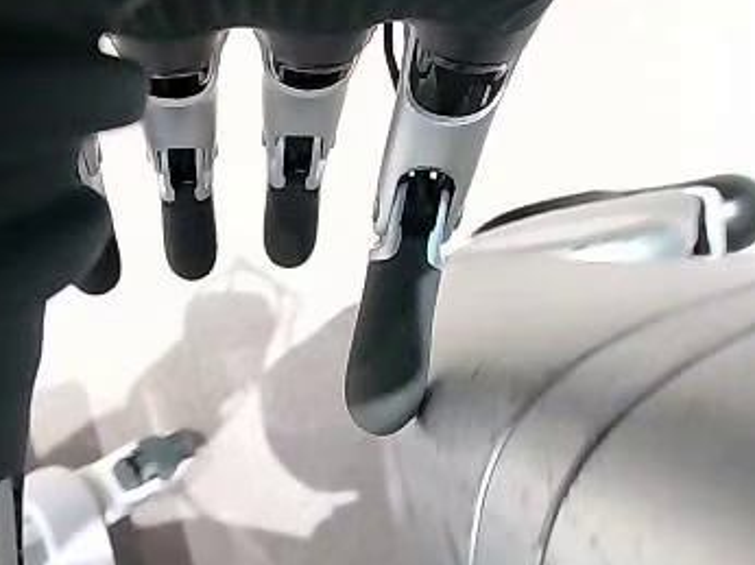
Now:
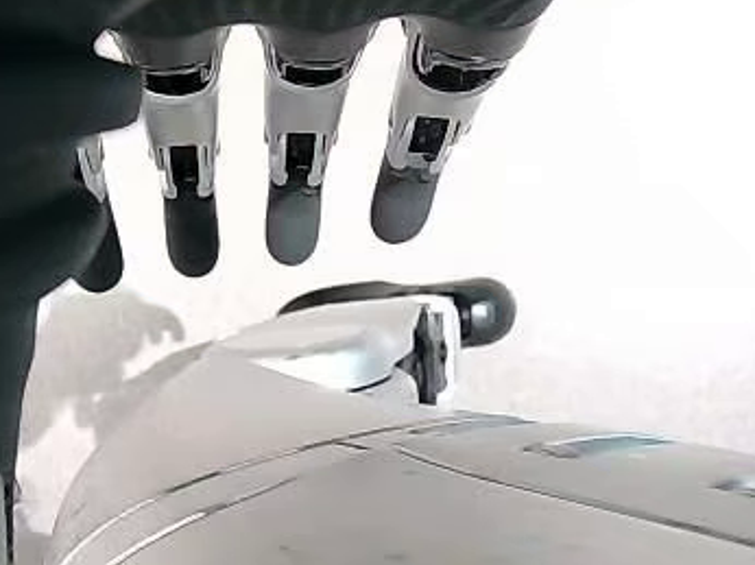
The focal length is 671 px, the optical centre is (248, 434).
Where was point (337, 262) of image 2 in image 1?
[521, 190]
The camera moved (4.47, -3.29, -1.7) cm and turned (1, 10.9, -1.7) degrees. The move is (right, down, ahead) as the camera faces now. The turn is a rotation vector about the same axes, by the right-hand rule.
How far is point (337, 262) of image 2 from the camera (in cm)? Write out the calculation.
In image 1: (521, 190)
Lens distortion: small
Corrected for the turn = (521, 190) rotated by (-1, -10.9, 1.7) degrees = (387, 222)
Disparity in x = 387 − 337 = 50 px
Pixels from centre = 387 − 248 = 139 px
Depth = (focal length × move right − pixels from centre × move ahead) / disparity = (671 × 4.47 − 139 × (-1.7)) / 50 = (2999.37 − (-236.3)) / 50 = 3235.67 / 50 = 64.7 cm
